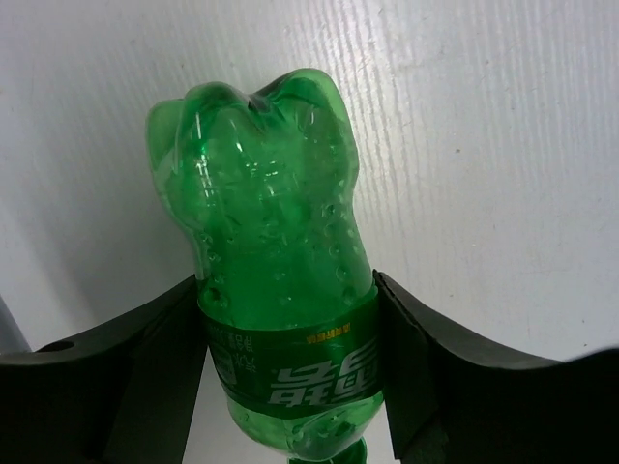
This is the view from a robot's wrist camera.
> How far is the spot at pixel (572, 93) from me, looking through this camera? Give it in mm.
Approximately 151 mm
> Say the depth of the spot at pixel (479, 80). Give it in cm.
Approximately 14.6 cm
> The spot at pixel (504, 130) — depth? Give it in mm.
Approximately 153 mm
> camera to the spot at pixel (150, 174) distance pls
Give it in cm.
Approximately 14.3 cm
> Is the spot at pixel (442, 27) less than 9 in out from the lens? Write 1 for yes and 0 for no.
1
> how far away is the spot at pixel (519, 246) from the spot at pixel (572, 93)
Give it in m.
Approximately 0.065 m
